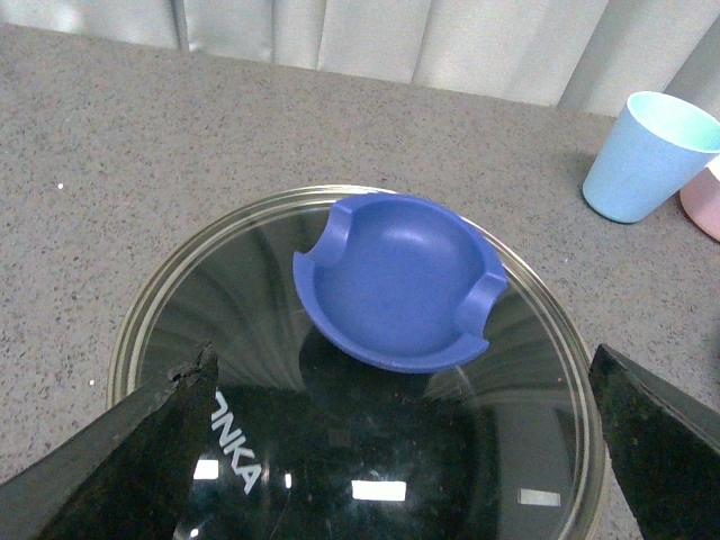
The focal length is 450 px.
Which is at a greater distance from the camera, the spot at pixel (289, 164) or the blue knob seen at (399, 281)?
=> The spot at pixel (289, 164)
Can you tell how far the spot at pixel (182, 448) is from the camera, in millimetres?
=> 85 millimetres
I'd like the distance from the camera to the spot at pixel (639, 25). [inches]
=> 17.0 inches
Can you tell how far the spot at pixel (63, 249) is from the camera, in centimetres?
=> 26.4 centimetres
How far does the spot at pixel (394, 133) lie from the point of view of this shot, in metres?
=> 0.400 metres
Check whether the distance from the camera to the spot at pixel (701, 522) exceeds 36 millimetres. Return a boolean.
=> True
